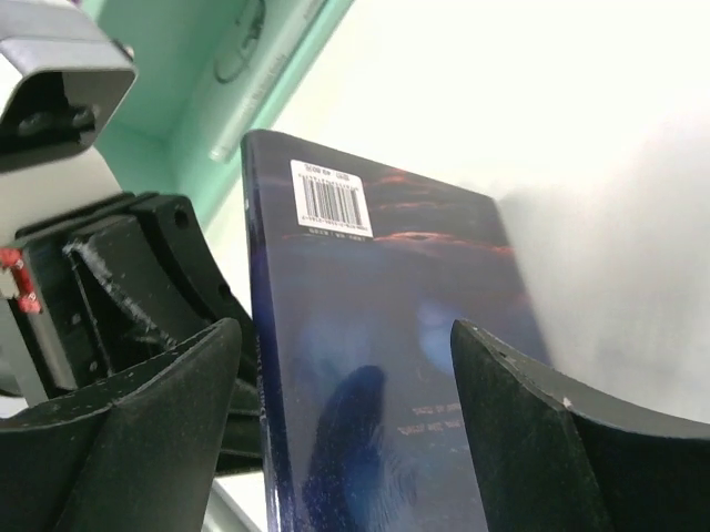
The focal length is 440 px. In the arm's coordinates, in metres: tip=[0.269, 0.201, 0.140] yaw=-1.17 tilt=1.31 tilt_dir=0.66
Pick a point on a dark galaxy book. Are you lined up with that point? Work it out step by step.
Dark galaxy book: pixel (371, 254)
Spot straight below the gripper: (374, 329)
Gap right in the picture ≈ -0.008 m
Gap up in the picture ≈ 0.033 m
Picture right, in the arm's axes = (cos(yaw), sin(yaw)) = (cos(-1.17), sin(-1.17)) = (0.390, -0.921)
Picture up, in the arm's axes = (-sin(yaw), cos(yaw)) = (0.921, 0.390)
Move = gap right · picture right + gap up · picture up = -0.008 · (0.390, -0.921) + 0.033 · (0.921, 0.390) = (0.027, 0.020) m
Target = tip + move = (0.269, 0.201) + (0.027, 0.020) = (0.296, 0.221) m
Length of the move = √(0.027² + 0.020²) = 0.034 m
Lined up (within 0.02 m)? 0.034 ≥ 0.02, so no
